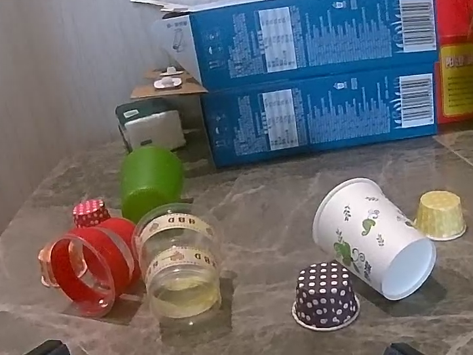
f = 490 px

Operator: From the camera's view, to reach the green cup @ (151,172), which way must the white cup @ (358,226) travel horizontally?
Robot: Left.
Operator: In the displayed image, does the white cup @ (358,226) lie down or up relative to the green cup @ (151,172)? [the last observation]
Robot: Down.
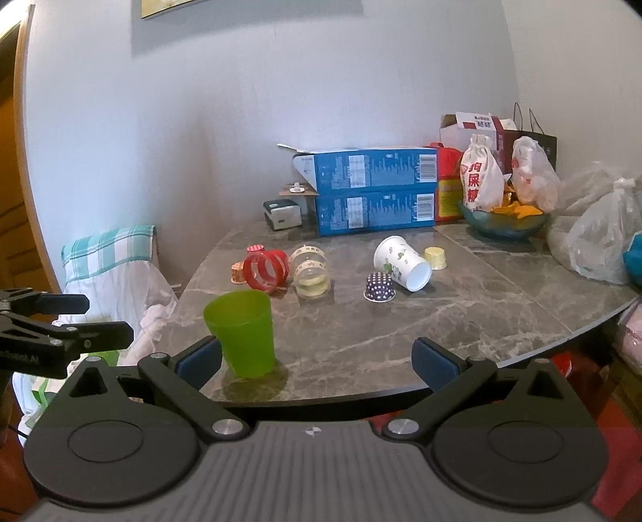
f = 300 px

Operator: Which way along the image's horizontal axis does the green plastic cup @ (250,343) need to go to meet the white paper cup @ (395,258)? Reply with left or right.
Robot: Right.
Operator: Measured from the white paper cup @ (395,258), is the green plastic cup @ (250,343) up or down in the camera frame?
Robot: Down.
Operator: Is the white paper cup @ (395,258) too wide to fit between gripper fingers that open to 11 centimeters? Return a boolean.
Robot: False
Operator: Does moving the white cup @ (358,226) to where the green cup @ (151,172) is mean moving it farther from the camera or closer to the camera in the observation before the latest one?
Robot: Farther.
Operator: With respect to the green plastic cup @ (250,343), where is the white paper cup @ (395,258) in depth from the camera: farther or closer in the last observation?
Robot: Farther.
